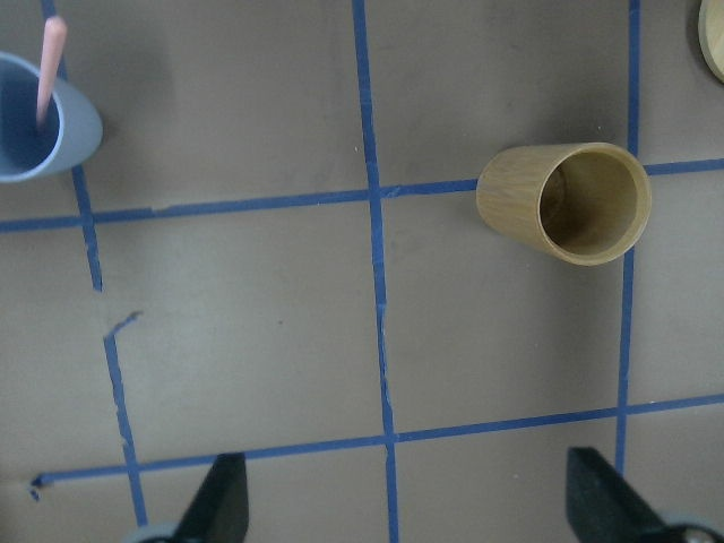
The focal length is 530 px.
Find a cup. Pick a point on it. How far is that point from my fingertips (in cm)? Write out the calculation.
Where the fingertips would meet: at (402, 461), depth ≈ 16.0 cm
Cup: at (574, 200), depth ≈ 44.2 cm
Ahead = object depth - fingertip depth = 44.2 - 16.0 = 28.2 cm
Right of the fingertips ≈ 16.4 cm
Down from the fingertips ≈ -11.7 cm
Distance = √(ahead² + right² + down²) = √(28.2² + 16.4² + (-11.7)²) = 34.7 cm
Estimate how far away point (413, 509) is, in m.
0.533
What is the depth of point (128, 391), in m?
0.479
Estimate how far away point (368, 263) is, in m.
0.474
